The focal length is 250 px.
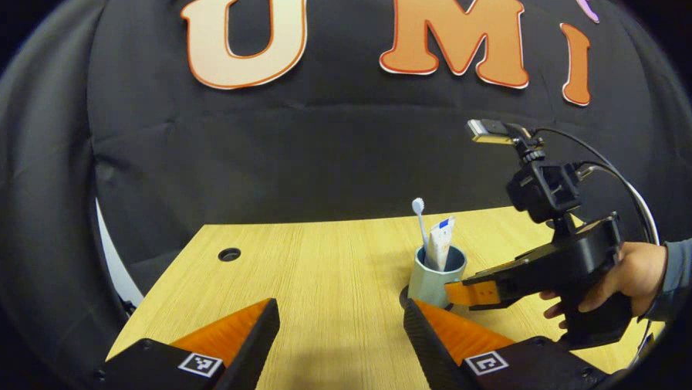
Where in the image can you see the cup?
[433,279]

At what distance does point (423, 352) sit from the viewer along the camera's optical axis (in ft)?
0.332

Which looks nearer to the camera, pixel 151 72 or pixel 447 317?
pixel 447 317

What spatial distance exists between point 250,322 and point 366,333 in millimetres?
240

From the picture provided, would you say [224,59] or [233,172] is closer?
[224,59]

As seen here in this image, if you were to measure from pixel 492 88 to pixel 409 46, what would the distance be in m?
0.228

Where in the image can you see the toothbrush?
[418, 210]

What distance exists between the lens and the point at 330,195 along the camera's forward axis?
56.4 centimetres

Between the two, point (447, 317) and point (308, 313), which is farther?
point (308, 313)

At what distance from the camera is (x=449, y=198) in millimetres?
608

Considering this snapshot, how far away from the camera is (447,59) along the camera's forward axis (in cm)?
41.6

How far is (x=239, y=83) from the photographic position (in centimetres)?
40.9

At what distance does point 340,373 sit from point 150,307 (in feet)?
1.139

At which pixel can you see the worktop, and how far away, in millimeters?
[325,276], 413 millimeters

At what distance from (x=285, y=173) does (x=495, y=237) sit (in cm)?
52.1

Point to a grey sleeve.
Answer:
[683, 276]

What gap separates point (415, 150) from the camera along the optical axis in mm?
527

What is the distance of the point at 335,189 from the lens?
1.830ft

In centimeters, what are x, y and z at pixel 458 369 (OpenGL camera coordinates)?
(4.6, -7.9, -6.7)

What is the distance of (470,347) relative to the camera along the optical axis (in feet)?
0.269

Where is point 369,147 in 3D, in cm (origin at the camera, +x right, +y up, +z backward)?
(5.1, 11.5, -51.3)

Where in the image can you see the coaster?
(403,295)
